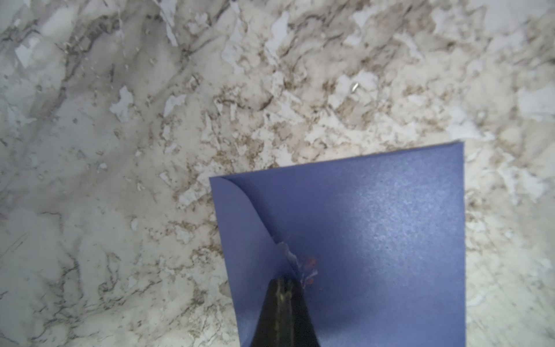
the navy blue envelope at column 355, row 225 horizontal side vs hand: right
